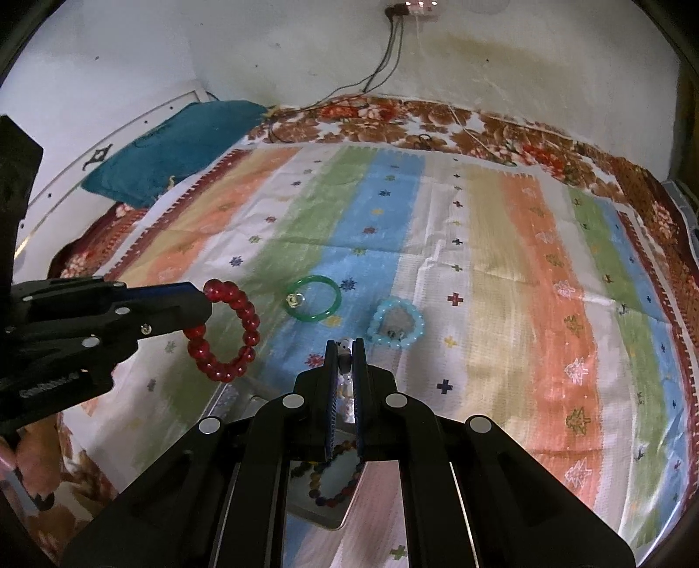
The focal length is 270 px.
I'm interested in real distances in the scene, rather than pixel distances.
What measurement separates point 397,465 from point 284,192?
51.0cm

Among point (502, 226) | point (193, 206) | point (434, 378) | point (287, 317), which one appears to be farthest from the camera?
point (193, 206)

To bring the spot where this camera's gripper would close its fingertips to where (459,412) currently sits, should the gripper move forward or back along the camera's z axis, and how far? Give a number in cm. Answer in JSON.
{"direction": "forward", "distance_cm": 9.9}

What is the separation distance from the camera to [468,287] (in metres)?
0.325

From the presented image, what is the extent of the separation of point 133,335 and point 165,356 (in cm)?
26.6

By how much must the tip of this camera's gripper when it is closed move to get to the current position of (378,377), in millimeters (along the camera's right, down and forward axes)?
(10, -3, -35)

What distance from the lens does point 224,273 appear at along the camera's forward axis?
0.380m

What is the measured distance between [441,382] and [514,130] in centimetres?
80.1

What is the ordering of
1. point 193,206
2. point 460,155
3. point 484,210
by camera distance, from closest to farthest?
1. point 484,210
2. point 193,206
3. point 460,155

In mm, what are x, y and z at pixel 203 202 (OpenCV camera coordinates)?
(-341, -195, 543)

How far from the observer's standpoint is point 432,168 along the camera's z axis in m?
0.546

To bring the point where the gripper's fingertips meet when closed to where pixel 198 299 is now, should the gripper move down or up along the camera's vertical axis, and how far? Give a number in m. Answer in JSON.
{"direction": "up", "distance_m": 0.030}

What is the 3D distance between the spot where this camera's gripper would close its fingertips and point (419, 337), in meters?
0.179

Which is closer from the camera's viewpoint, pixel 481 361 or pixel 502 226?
pixel 481 361

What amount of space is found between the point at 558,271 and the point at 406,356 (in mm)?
298

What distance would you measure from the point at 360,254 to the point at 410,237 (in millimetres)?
84

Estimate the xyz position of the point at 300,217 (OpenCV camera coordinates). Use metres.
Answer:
(-0.085, -0.121, 0.460)

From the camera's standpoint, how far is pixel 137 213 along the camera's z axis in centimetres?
54.8

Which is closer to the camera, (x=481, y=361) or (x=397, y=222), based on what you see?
(x=481, y=361)

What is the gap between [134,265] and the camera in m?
0.417

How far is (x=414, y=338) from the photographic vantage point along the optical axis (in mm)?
289

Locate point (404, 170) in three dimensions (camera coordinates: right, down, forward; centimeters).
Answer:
(12.3, -25.3, 54.3)

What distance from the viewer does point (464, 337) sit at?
283mm

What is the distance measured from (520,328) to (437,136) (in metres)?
0.612

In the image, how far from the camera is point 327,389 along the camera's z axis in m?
0.085

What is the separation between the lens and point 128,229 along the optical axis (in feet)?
1.676

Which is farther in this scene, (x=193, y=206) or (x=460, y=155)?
(x=460, y=155)
